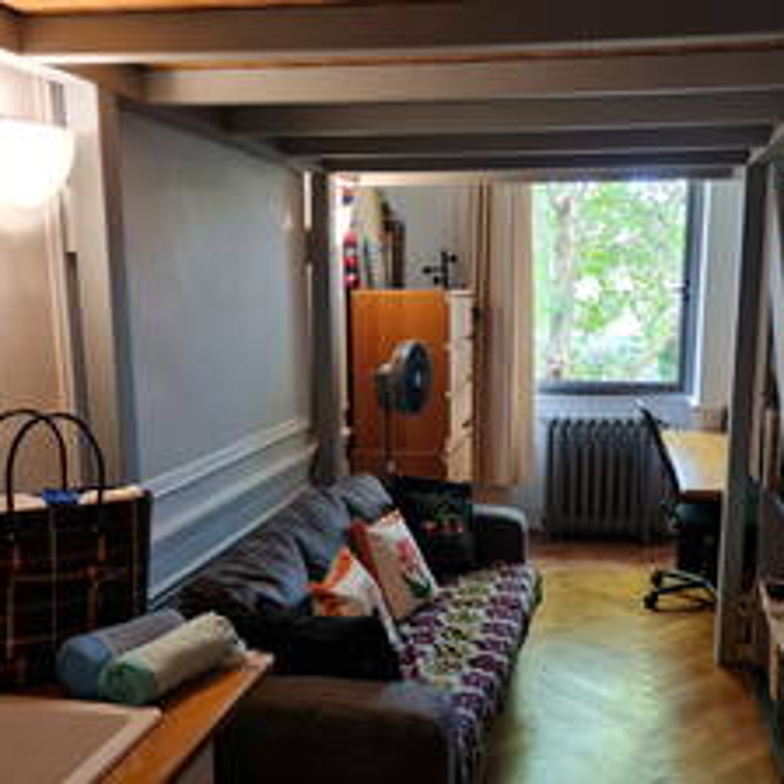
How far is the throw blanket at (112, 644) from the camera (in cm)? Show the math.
Edges: (70, 696), (170, 608)
Actual size ≈ 24.7 cm
Size in the image = sqrt((170 - 70)^2 + (696 - 608)^2) = 133 px
Focal length ≈ 950 px
Distance from the camera = focal length * actual size / size in the image = 950 * 24.7 / 133 = 176.4 cm
